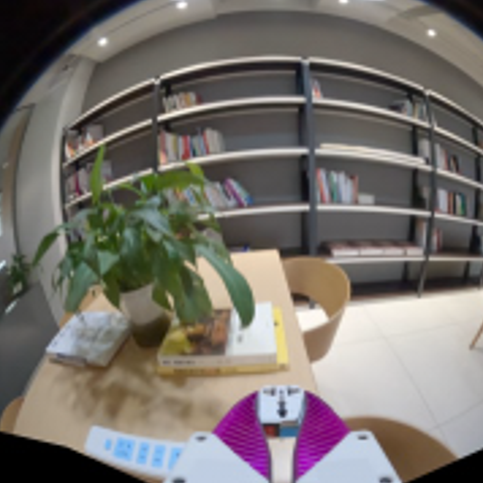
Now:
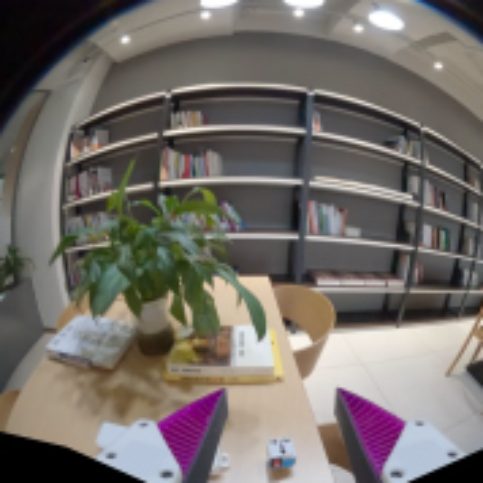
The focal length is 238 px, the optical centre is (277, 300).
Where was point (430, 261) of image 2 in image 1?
[448, 227]
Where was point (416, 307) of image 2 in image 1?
[437, 276]
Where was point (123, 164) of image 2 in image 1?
[121, 154]
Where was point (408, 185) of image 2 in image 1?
[419, 149]
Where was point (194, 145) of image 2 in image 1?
[191, 125]
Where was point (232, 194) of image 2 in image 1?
[236, 169]
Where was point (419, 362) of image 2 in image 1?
[442, 333]
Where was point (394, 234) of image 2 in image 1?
[409, 200]
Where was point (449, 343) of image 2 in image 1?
[471, 313]
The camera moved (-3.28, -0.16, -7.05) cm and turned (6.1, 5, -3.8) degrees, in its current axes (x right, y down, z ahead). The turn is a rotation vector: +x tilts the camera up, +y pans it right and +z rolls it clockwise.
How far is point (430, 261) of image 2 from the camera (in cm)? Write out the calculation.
Same point in image 1: (448, 227)
Lens distortion: too large to triangulate
Depth by eye: about 224.4 cm
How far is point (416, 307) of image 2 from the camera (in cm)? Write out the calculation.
Same point in image 1: (437, 276)
Lens distortion: too large to triangulate
Depth by eye: about 246.2 cm
